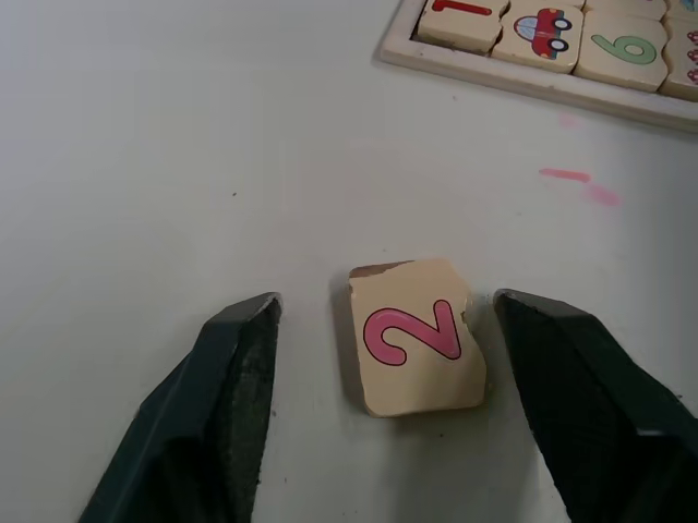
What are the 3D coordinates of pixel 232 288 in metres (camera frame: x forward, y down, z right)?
(0.104, 0.007, -0.028)

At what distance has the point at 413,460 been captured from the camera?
0.285 feet

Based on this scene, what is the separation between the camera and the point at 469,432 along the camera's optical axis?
0.293ft

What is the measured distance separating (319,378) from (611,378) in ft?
0.18

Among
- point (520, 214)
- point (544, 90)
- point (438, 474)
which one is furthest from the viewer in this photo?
point (544, 90)

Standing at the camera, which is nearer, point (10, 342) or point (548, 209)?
point (10, 342)

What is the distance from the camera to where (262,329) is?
7.7cm

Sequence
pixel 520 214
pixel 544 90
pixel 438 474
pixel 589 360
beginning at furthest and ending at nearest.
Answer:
pixel 544 90
pixel 520 214
pixel 438 474
pixel 589 360

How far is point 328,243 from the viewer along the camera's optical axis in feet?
0.36

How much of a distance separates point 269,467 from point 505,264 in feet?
0.24

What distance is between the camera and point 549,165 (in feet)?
0.41

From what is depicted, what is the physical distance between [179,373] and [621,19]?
0.604 ft

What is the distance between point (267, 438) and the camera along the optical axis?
0.287 ft

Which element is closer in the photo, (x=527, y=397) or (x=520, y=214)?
(x=527, y=397)

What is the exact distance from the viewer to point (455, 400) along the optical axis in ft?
0.29

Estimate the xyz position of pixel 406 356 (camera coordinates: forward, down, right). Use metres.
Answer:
(0.094, 0.021, 0.012)

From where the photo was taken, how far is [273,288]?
105mm

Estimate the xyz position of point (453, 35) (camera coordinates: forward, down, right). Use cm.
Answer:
(14.8, -7.9, 3.6)

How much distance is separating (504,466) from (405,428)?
2.1cm

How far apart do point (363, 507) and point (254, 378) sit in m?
0.04

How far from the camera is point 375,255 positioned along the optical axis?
0.11 meters

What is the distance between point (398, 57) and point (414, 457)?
0.412 feet

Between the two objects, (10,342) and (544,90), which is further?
(544,90)
